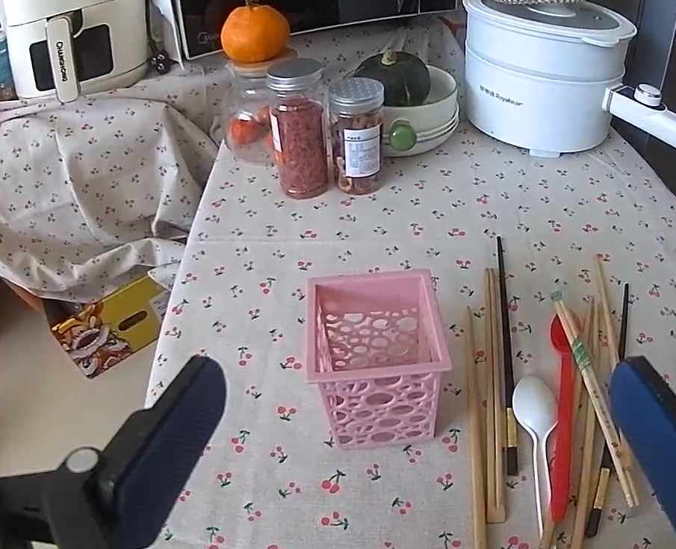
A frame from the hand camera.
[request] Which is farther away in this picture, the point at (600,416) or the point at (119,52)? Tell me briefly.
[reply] Probably the point at (119,52).
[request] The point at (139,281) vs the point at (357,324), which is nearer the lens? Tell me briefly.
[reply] The point at (357,324), it seems.
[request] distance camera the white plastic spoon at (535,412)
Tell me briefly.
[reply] The depth is 0.289 meters.
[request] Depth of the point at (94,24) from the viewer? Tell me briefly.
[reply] The camera is 0.508 meters from the point at (94,24).
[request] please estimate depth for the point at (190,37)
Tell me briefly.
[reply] Maybe 0.537 meters.
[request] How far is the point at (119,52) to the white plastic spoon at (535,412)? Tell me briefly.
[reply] Roughly 0.675 meters.
